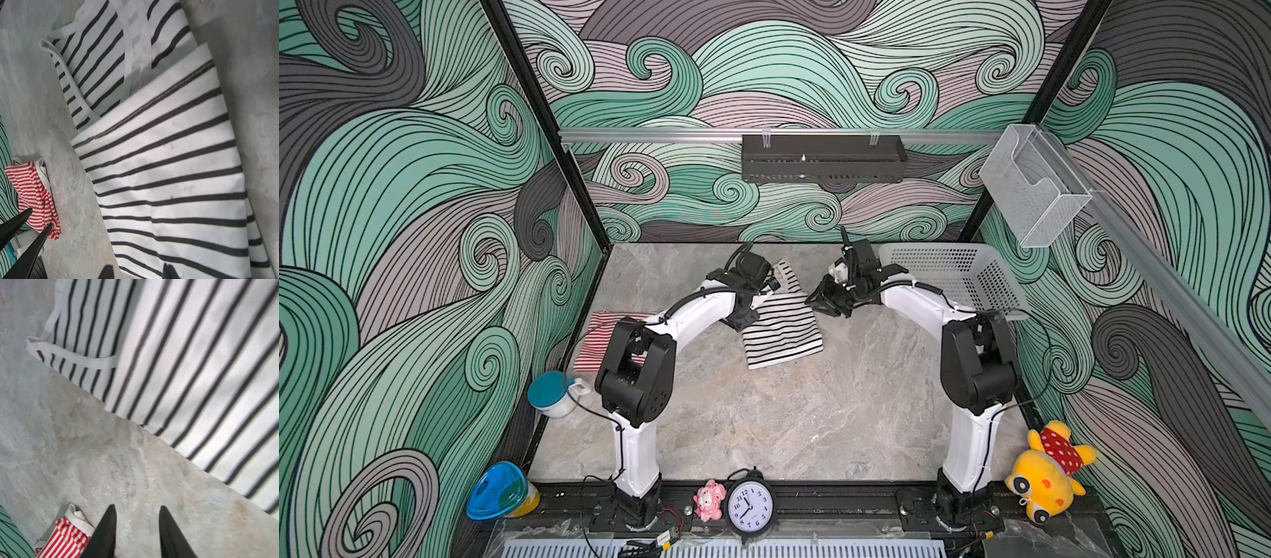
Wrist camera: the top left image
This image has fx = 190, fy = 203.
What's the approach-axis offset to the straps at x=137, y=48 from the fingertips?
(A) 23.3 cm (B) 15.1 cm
B
